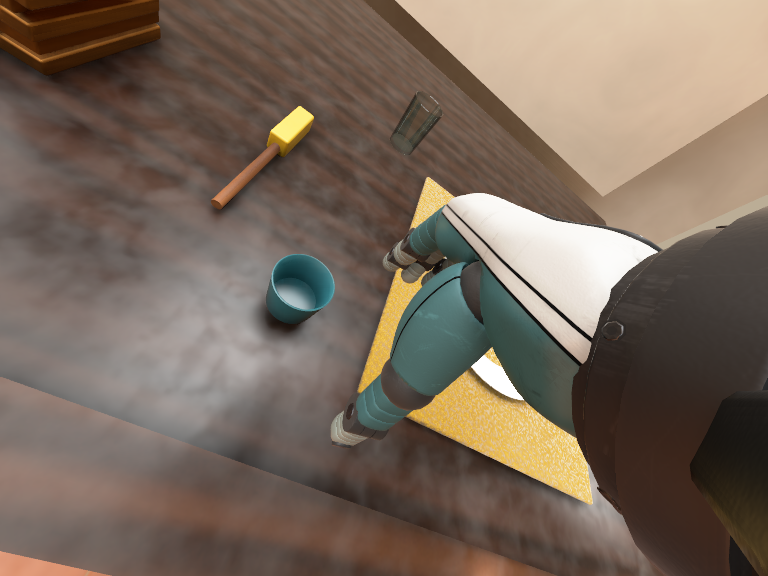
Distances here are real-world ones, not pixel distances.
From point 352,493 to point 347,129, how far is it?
23.49 inches

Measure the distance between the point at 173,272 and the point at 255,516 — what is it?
244 mm

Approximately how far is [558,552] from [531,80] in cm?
132.9

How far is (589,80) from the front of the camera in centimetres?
102.6

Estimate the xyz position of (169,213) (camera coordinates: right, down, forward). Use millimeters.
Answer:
(-243, -84, 334)

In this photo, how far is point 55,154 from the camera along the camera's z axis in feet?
0.99

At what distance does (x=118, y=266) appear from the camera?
0.29m

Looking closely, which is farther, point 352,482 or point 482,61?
point 482,61

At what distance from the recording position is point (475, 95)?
1.49 m

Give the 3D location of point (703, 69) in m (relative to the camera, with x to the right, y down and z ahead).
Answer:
(1.013, -0.693, 0.936)

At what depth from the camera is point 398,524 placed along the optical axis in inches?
11.71

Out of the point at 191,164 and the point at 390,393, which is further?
the point at 191,164

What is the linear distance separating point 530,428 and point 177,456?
467mm

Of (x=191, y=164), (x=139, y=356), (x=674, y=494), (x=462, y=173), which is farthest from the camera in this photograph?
(x=462, y=173)

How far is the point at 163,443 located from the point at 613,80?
1490 mm

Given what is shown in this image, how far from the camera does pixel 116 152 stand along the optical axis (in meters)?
0.33

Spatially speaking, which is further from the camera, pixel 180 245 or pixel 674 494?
pixel 180 245

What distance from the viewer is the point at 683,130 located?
1.06 metres

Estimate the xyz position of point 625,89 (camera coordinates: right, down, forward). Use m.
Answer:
(0.835, -0.686, 1.020)

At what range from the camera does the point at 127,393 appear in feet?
0.82

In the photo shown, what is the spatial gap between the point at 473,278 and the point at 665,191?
7.158ft

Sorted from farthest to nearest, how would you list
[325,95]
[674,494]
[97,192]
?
1. [325,95]
2. [97,192]
3. [674,494]

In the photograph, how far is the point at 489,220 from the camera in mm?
95
